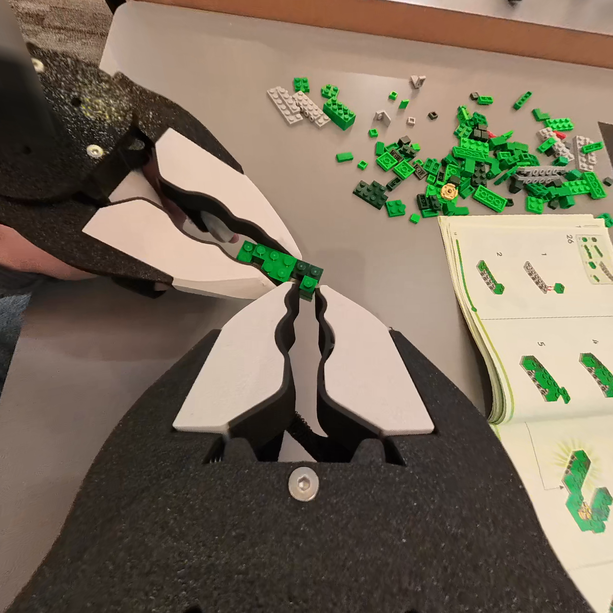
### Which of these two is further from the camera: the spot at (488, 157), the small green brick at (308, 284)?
The spot at (488, 157).

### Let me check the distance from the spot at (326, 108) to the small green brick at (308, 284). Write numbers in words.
Twenty-four centimetres.

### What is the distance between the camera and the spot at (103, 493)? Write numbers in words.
Five centimetres.

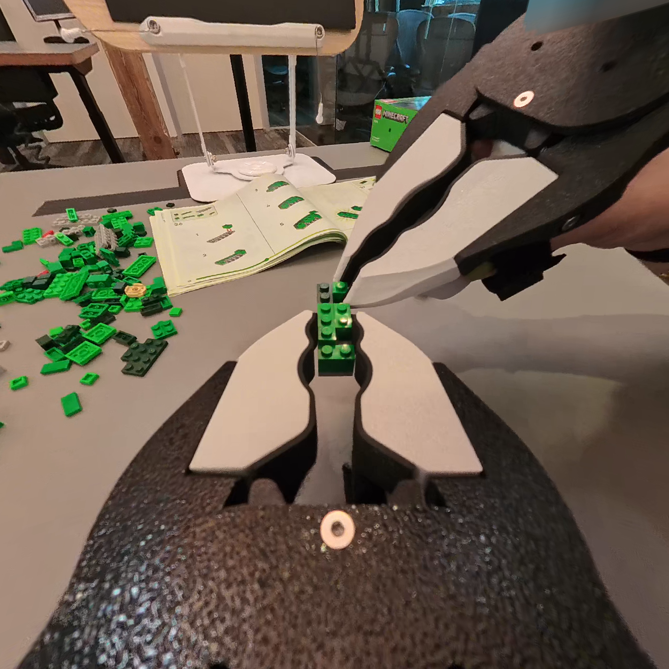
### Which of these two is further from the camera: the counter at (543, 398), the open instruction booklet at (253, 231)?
The open instruction booklet.

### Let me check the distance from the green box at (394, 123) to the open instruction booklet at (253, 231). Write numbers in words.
Forty-one centimetres.

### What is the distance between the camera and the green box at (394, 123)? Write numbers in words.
Fifty-four centimetres.

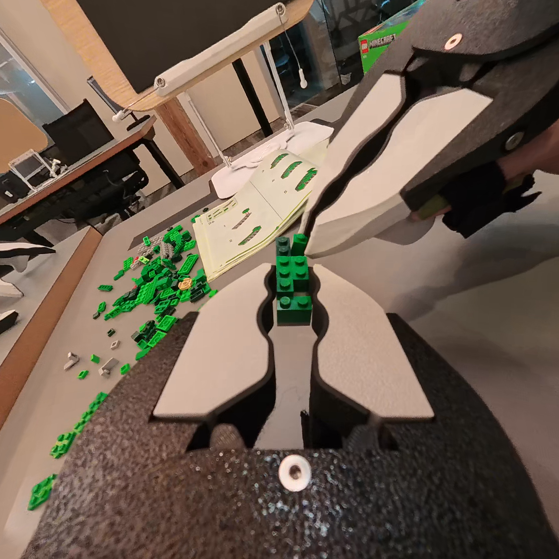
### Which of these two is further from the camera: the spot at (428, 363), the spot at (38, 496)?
The spot at (38, 496).

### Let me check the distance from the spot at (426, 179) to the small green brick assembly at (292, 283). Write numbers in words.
Seven centimetres.

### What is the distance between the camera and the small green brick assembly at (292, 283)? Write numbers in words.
Twelve centimetres.

